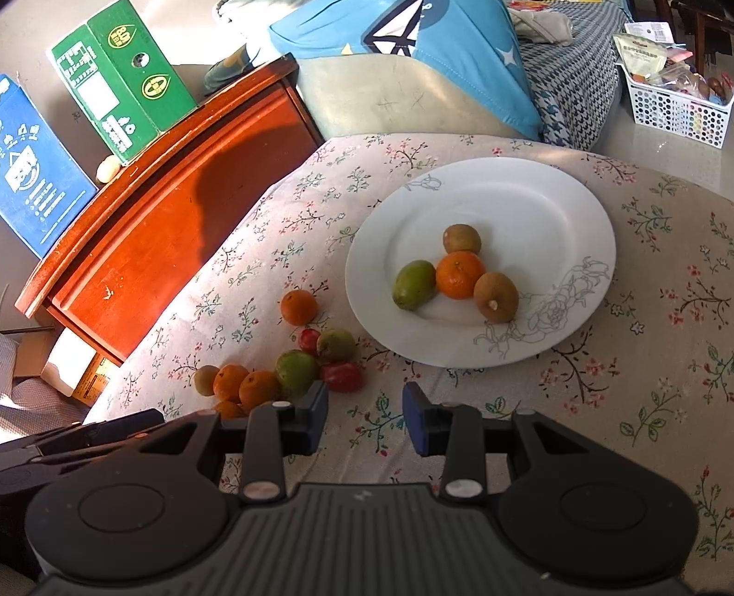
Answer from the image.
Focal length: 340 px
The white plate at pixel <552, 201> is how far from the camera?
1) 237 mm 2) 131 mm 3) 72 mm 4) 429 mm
1
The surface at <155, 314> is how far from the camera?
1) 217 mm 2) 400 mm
2
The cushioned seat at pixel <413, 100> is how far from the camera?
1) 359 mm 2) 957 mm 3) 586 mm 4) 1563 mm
1
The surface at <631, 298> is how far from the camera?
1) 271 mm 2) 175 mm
2
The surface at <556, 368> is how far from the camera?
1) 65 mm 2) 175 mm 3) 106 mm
2
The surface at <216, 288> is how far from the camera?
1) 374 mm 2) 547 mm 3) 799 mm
1
